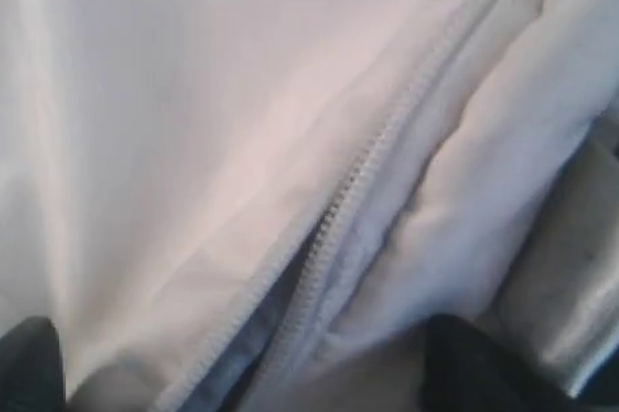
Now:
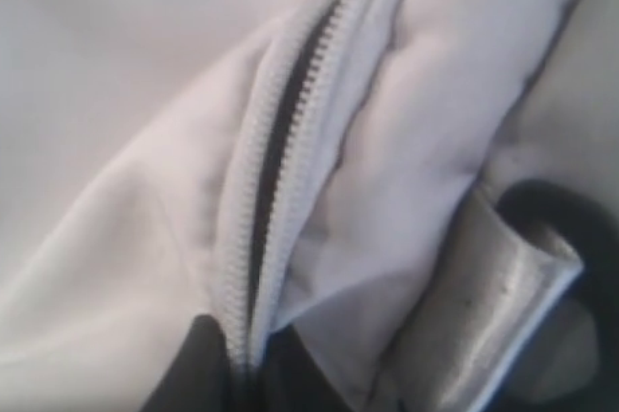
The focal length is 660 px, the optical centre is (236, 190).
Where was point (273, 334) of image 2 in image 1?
on the gripper
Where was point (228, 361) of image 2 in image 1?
on the gripper
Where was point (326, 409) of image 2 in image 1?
on the gripper
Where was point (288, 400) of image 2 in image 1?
on the gripper
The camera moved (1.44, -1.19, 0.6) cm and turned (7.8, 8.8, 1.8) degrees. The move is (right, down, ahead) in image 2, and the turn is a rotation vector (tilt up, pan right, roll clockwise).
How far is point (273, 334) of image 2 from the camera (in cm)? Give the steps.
Same point in image 1: it moves with the camera, so can't triangulate
Depth ≈ 10.7 cm
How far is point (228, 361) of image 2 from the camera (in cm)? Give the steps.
Same point in image 1: it moves with the camera, so can't triangulate
Depth ≈ 10.0 cm
